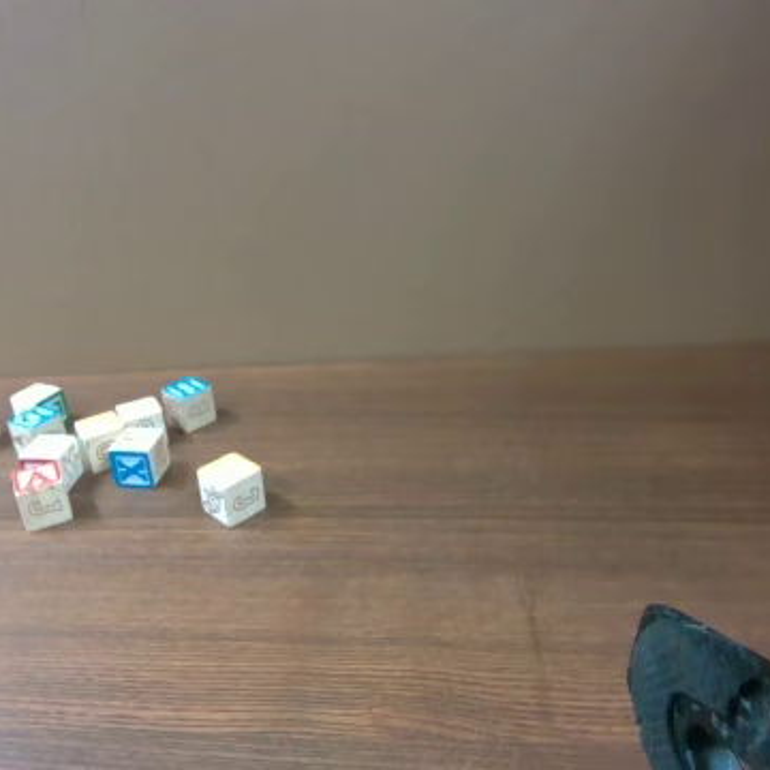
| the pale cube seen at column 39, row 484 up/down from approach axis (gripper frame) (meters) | 0.167 down |
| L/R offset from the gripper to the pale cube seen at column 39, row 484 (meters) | 0.163 to the left |
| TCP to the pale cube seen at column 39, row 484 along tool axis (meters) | 0.295 |
